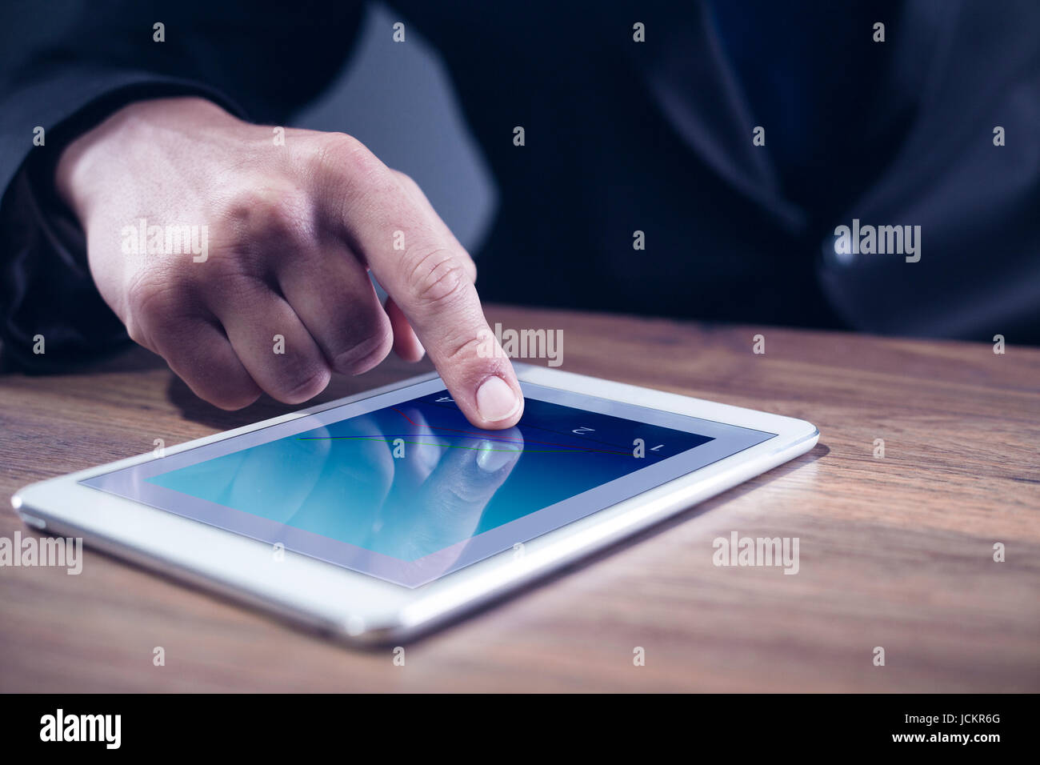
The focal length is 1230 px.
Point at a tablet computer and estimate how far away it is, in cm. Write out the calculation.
Position in the image: (412, 495)
Edges: (25, 520), (811, 446)
Apparent size = √((811 − 25)² + (520 − 446)²) = 789 px
Physical size ≈ 22.5 cm
Distance from the camera = focal length × physical size ÷ apparent size = 1230 × 22.5 ÷ 789 = 35.1 cm
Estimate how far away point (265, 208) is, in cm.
43.4
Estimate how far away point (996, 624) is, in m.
0.31
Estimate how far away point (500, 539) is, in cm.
32.2
